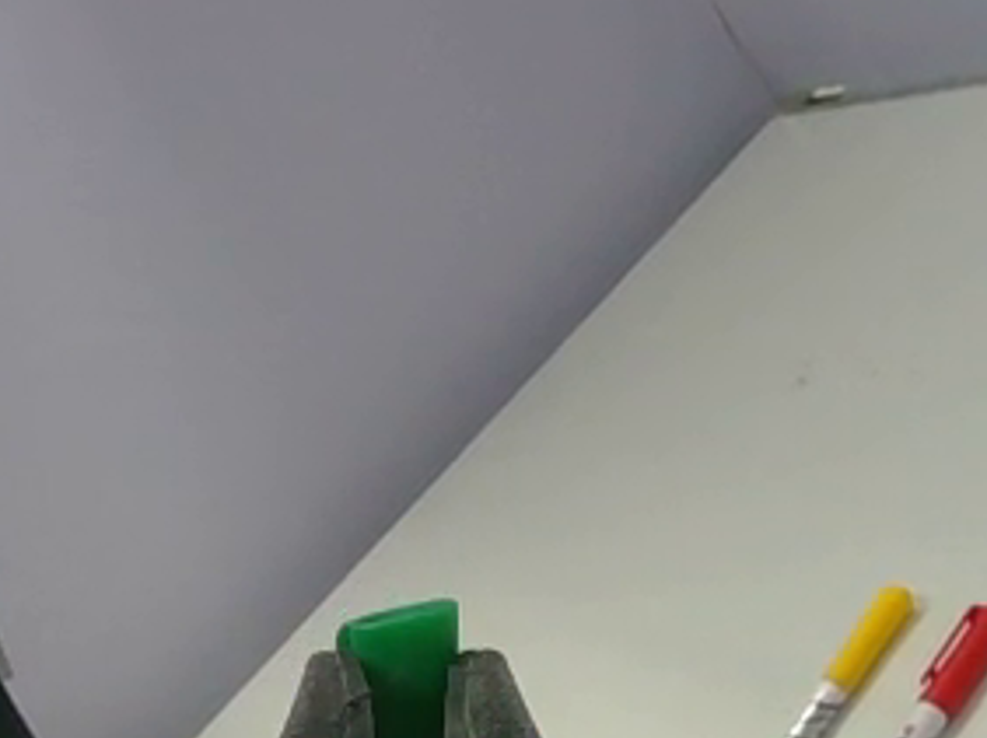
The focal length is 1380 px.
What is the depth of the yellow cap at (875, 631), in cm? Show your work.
Real size ≈ 3.9 cm
Endpoints: (839, 682), (904, 592)
Apparent size = √((904 - 839)² + (682 - 592)²) = 111 px
Distance from the camera = focal length × real size / apparent size = 1380 × 3.9 / 111 = 48.5 cm
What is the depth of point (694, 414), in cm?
66.6
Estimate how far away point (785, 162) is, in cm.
80.5
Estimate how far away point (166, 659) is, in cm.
79.7
